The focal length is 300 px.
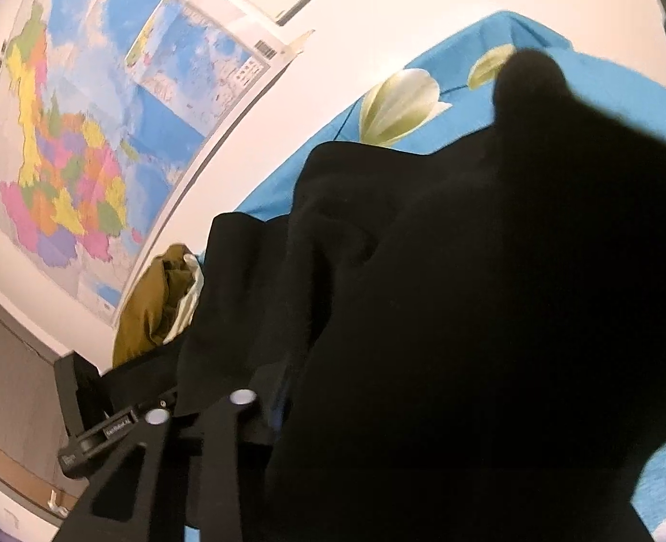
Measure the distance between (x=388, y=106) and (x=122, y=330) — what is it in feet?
1.755

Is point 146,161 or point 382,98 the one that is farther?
point 146,161

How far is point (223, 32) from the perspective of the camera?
10.06 inches

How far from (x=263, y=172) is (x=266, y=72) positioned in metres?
0.148

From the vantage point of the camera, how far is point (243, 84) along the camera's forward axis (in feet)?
1.020

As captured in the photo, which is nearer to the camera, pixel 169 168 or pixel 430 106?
pixel 430 106

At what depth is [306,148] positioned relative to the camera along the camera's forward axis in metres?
0.372

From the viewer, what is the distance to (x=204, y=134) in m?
0.360

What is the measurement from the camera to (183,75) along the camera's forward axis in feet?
0.958

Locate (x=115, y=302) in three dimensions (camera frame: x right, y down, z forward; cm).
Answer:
(-61.9, 8.9, 67.0)

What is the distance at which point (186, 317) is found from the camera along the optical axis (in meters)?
0.408

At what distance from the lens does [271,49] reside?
0.912 ft

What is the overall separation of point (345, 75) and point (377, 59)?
44 millimetres

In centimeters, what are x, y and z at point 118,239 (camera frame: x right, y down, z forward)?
(-45.6, -6.4, 50.5)

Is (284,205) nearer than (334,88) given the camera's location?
No

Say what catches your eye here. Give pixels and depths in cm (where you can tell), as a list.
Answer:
- olive clothes (154, 304): 38.1 cm
- wall map (87, 126)

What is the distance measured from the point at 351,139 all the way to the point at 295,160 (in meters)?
0.082

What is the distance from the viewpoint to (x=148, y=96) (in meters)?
0.306
